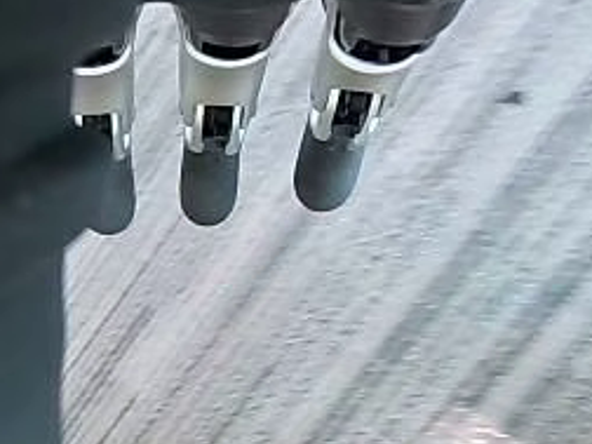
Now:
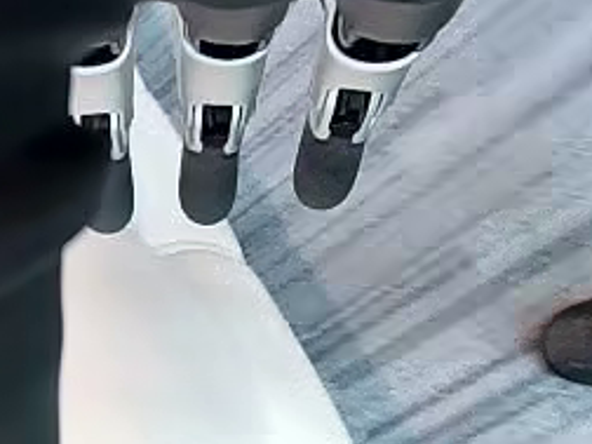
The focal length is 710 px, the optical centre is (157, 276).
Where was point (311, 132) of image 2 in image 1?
on the gripper
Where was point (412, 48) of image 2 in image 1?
on the gripper
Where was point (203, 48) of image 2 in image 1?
on the gripper
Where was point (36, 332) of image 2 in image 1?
on the gripper
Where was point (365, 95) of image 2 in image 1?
on the gripper
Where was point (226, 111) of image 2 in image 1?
on the gripper
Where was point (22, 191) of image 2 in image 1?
on the gripper
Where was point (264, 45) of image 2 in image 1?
on the gripper
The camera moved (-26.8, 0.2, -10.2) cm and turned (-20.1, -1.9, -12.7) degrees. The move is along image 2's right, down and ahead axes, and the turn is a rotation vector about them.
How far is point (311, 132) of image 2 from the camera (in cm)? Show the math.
In image 1: it moves with the camera, so can't triangulate
Depth by eye ≈ 15.6 cm
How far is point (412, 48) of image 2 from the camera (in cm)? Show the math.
In image 1: it moves with the camera, so can't triangulate
Depth by eye ≈ 12.5 cm
